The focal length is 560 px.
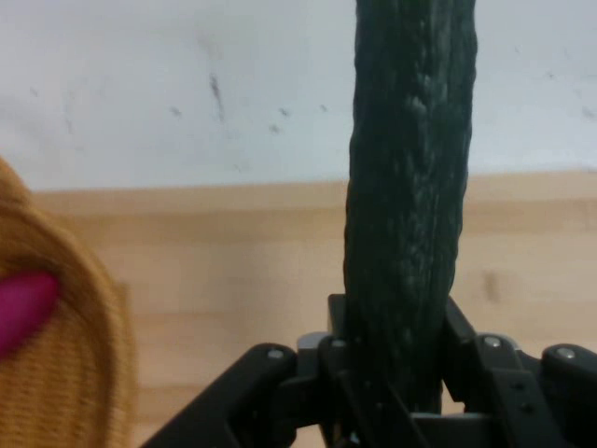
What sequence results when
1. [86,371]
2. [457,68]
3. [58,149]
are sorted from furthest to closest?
[58,149] → [86,371] → [457,68]

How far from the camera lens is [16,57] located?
443mm

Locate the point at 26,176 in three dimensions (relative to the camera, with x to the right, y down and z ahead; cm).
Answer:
(-19.7, -3.4, 41.3)

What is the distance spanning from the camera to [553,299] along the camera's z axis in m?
0.37

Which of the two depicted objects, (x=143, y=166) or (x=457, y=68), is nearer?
(x=457, y=68)

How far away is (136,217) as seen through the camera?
399 mm

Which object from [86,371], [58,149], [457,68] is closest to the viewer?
[457,68]

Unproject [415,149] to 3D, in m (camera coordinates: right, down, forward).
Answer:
(0.028, -0.018, 0.136)

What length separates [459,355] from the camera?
0.14 metres

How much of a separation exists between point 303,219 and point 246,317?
78mm

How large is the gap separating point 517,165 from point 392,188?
11.49 inches

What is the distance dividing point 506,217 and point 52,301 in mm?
302

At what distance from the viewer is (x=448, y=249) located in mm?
146

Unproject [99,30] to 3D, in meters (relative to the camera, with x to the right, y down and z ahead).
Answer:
(-0.156, -0.151, 0.446)

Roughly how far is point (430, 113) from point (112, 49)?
369 mm

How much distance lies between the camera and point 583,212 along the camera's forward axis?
0.39 meters

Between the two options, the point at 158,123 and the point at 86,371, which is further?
the point at 158,123

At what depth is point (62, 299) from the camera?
0.36 m

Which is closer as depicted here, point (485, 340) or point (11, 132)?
point (485, 340)

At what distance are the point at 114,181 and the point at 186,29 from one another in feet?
0.43

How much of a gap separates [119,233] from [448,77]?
31.0cm

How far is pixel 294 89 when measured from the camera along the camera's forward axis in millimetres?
424

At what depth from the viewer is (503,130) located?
0.41 meters
